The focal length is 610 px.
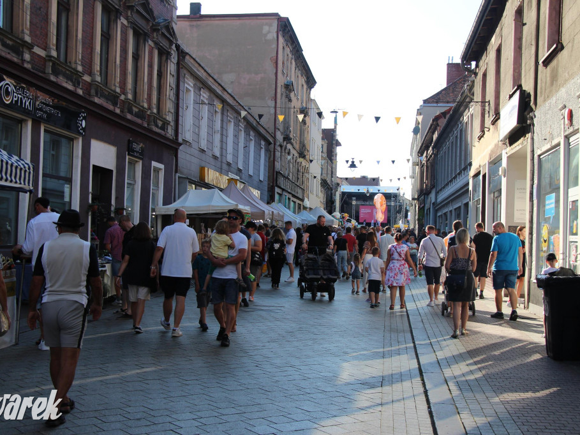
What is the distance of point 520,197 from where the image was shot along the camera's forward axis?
17357 millimetres

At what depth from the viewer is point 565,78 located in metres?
11.8

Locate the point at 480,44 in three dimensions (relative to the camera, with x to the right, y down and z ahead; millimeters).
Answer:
(6751, -6152, 21843)

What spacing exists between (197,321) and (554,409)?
640 cm

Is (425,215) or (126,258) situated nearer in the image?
(126,258)

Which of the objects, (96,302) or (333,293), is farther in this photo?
(333,293)

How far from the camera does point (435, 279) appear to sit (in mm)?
13866

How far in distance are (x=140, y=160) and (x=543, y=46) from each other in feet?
39.1

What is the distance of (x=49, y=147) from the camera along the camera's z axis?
1408 centimetres

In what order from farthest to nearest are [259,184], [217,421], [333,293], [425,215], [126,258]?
[425,215], [259,184], [333,293], [126,258], [217,421]

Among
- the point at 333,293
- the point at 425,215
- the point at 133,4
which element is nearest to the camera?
the point at 333,293

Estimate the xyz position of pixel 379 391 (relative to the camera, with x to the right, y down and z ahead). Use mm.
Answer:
(901, 1742, 6155)

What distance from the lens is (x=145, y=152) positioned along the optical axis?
19.4m

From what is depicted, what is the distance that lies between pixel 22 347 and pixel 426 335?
5900 mm

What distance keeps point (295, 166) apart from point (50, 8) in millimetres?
37220

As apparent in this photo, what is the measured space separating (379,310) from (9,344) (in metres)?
7.49

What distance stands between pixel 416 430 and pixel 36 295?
3.43 metres

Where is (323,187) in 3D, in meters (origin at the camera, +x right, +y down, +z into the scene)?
(4.02, -3.68, 74.47)

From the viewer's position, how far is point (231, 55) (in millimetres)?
38789

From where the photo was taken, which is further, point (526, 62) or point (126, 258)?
point (526, 62)

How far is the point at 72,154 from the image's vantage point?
49.8 ft

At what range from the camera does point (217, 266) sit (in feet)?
27.7

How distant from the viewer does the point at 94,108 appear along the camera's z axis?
1565cm
